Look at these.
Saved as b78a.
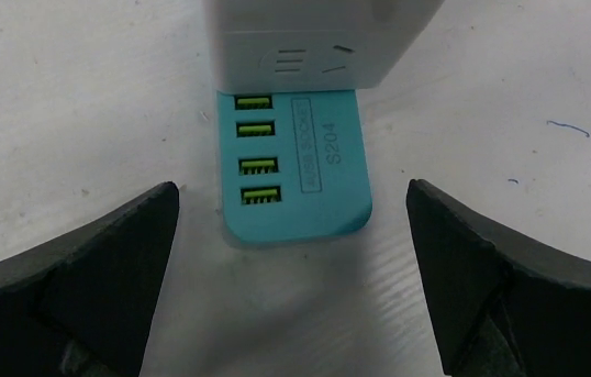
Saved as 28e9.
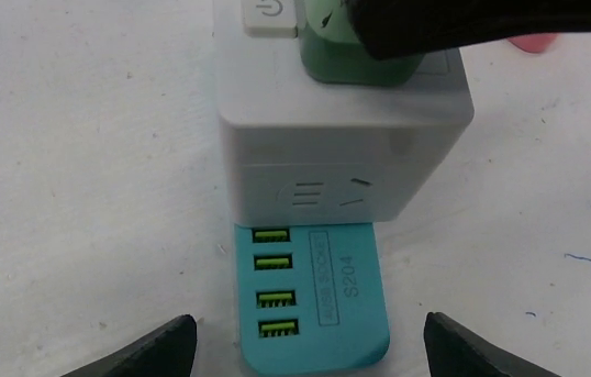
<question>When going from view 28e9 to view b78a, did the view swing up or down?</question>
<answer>Down.</answer>
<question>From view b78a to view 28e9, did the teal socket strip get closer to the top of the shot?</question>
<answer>No.</answer>
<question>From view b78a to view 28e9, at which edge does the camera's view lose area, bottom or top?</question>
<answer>Bottom.</answer>
